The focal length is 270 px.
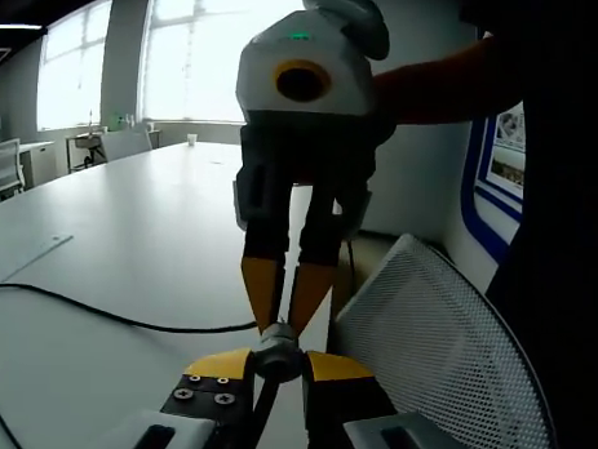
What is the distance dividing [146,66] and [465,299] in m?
3.328

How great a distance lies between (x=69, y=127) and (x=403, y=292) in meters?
4.334

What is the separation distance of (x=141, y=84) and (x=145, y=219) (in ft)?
8.834

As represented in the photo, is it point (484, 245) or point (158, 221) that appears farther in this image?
point (484, 245)

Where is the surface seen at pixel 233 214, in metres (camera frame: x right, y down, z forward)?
(-0.174, -0.026, 0.711)

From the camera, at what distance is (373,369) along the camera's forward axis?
0.846 feet

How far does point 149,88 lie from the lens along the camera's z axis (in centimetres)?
241.0

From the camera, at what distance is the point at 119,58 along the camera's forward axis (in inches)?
88.03

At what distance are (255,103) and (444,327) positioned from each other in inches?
9.44

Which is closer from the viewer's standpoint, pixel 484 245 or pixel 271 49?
pixel 271 49

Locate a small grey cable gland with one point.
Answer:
(275, 350)

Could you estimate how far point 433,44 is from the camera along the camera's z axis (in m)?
1.817

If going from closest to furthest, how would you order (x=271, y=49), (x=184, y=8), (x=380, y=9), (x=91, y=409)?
(x=271, y=49) < (x=91, y=409) < (x=380, y=9) < (x=184, y=8)

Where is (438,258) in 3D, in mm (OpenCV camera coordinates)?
(147, 35, 259)

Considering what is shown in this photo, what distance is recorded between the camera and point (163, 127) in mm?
2523

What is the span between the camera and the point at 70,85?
2439 millimetres

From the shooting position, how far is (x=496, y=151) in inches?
59.73

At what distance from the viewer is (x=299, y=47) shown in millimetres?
107
